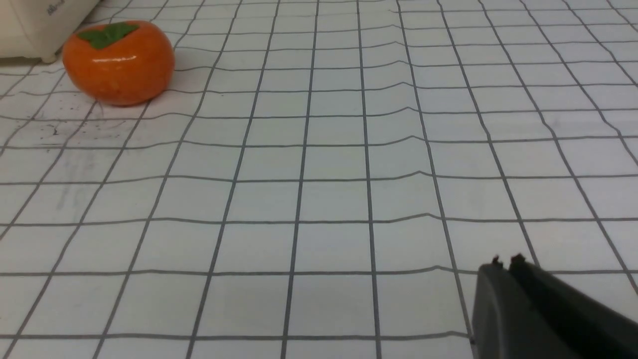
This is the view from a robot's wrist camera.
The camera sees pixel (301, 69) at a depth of 0.44 m.
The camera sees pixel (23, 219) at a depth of 0.31 m.
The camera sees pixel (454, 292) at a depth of 0.25 m.
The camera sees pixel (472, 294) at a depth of 0.25 m.
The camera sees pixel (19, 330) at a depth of 0.24 m.
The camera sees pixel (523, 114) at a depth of 0.36 m.
